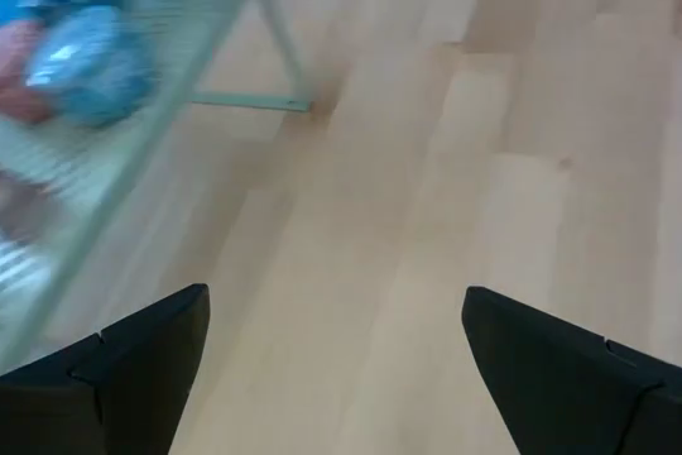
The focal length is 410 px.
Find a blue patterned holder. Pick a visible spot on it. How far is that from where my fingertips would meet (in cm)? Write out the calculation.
Where the fingertips would meet: at (334, 303), depth: about 11.0 cm
Blue patterned holder: at (89, 68), depth: about 20.8 cm
Forward = object depth - fingertip depth = 20.8 - 11.0 = 9.8 cm
Right of the fingertips: about -11.7 cm
Down from the fingertips: about -10.2 cm
Total distance = sqrt(forward^2 + right^2 + down^2) = sqrt(9.8^2 + (-11.7)^2 + (-10.2)^2) = 18.4 cm
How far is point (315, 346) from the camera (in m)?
0.278
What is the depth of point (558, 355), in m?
0.072
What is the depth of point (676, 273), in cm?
22.7
